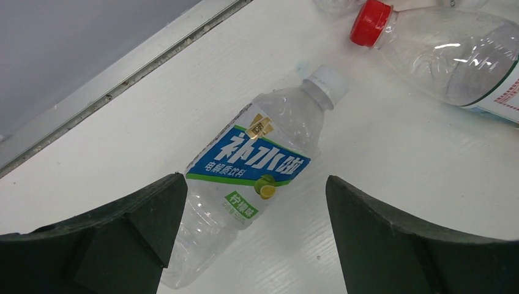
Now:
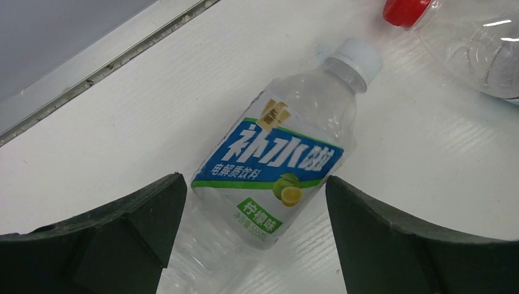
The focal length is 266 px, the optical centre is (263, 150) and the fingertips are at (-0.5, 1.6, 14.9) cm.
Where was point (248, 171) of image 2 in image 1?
[236, 170]
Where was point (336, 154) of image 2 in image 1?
[304, 162]
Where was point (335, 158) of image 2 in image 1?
[303, 165]
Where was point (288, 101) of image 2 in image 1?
[272, 117]
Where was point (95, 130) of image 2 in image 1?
[113, 137]
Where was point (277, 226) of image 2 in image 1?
[254, 214]
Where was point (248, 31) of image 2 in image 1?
[239, 51]
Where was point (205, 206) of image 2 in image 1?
[198, 194]
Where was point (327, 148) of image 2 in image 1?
[298, 158]
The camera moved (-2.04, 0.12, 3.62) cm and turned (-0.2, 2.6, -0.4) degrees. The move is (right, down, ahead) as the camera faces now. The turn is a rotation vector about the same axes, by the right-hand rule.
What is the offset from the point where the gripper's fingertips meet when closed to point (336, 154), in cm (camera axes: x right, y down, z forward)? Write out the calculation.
Match in image 1: (304, 162)
Lens distortion: small
Without the rotation = (304, 162) rotated by (0.2, -2.6, 0.4) degrees = (292, 161)
Shift in x = 292 − 336 = -44 px
Pixels from centre = 292 − 263 = 29 px
Depth = (focal length × move right − pixels from centre × move ahead) ÷ shift = (266 × (-2.04) − 29 × 3.62) ÷ (-44) = (-542.64 − 104.98) ÷ (-44) = -647.62 ÷ (-44) = 14.7 cm
Right of the camera = (x − centre x) × depth ÷ focal length = (336 − 263) × 14.7 ÷ 266 = 4.0 cm
Down from the camera = (y − centre y) × depth ÷ focal length = (154 − 150) × 14.7 ÷ 266 = 0.2 cm
Offset = (right, down, depth) − fingertips = (4.0, 0.2, 14.7) − (-0.5, 1.6, 14.9) = (4.5, -1.4, -0.2) cm
If I closed now, would that point be between the fingertips? maybe
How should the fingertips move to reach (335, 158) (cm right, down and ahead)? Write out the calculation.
Match in image 1: (303, 165)
Lens distortion: small
Without the rotation = (303, 165) rotated by (0.2, -2.6, 0.4) degrees = (291, 164)
Shift in x = 291 − 335 = -44 px
Pixels from centre = 291 − 263 = 28 px
Depth = (focal length × move right − pixels from centre × move ahead) ÷ shift = (266 × (-2.04) − 28 × 3.62) ÷ (-44) = (-542.64 − 101.36) ÷ (-44) = -644 ÷ (-44) = 14.6 cm
Right of the camera = (x − centre x) × depth ÷ focal length = (335 − 263) × 14.6 ÷ 266 = 4.0 cm
Down from the camera = (y − centre y) × depth ÷ focal length = (158 − 150) × 14.6 ÷ 266 = 0.4 cm
Offset = (right, down, depth) − fingertips = (4.0, 0.4, 14.6) − (-0.5, 1.6, 14.9) = (4.5, -1.2, -0.3) cm
If I closed now, would that point be between the fingertips? maybe
